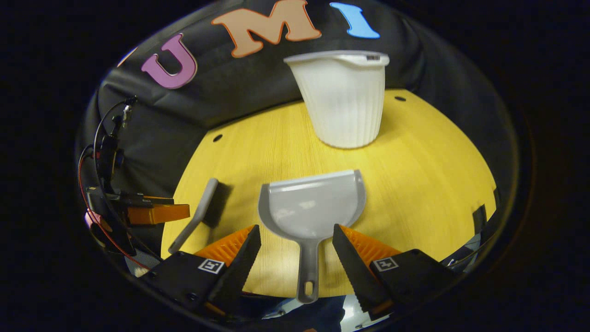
* **dist the dustpan at (312,208) to the ribbed white garbage bin at (341,99):** 8.7 inches
* **the dustpan at (312,208) range from camera:** 9.8 inches
* **point (225,229) observed depth:** 10.3 inches
* **farther one between the ribbed white garbage bin at (341,99) and point (413,126):** Point (413,126)
* **point (351,85) range from camera:** 7.5 inches
